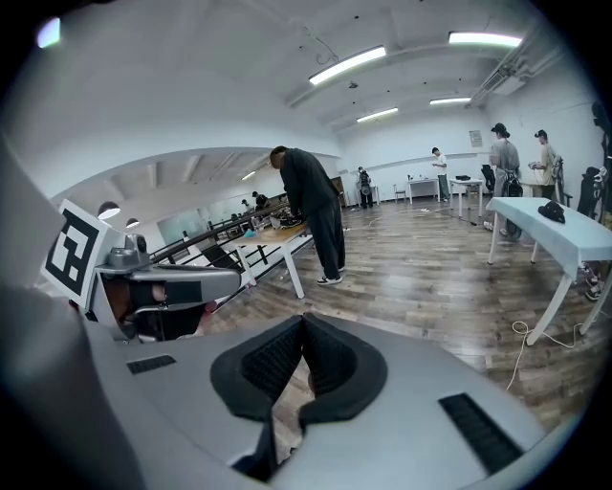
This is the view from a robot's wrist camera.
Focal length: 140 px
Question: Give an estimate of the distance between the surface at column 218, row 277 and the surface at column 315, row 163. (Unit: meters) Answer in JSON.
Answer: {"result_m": 1.48}

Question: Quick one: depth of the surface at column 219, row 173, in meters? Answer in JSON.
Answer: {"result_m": 5.55}

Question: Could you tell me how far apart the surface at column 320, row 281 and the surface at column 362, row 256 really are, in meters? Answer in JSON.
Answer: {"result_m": 0.86}

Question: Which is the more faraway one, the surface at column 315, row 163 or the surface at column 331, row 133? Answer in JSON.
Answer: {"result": "surface at column 331, row 133"}

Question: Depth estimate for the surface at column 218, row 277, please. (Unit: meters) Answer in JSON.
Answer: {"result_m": 0.13}

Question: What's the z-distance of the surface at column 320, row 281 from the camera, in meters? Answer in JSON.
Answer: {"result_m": 1.76}

